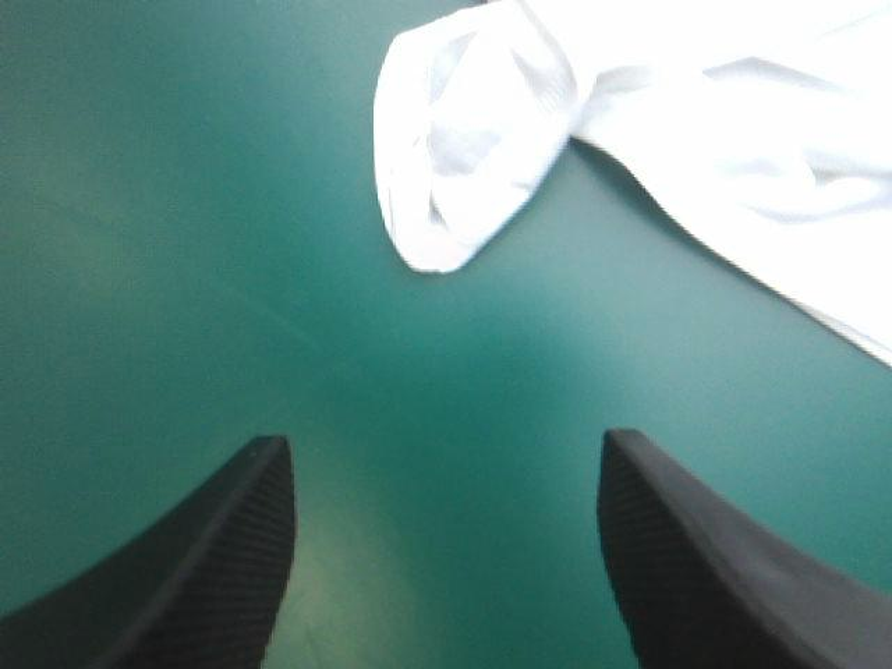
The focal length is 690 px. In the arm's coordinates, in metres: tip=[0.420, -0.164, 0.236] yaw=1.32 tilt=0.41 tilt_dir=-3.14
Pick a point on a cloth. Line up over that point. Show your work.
Cloth: at (744, 110)
Where the gripper would land: (486, 390)
Gap right in the picture ≈ 0.095 m
Gap up in the picture ≈ 0.099 m
Picture right, in the arm's axes = (cos(yaw), sin(yaw)) = (cos(1.32), sin(1.32)) = (0.248, 0.969)
Picture up, in the arm's axes = (-sin(yaw), cos(yaw)) = (-0.969, 0.248)
Move = gap right × picture right + gap up × picture up = 0.095 × (0.248, 0.969) + 0.099 × (-0.969, 0.248) = (-0.072, 0.117) m
New position = tip + move = (0.420, -0.164) + (-0.072, 0.117) = (0.348, -0.047) m
Distance to move = √((-0.072)² + 0.117²) = 0.137 m
Lined up already (within 0.02 m)? 0.137 ≥ 0.02, so no
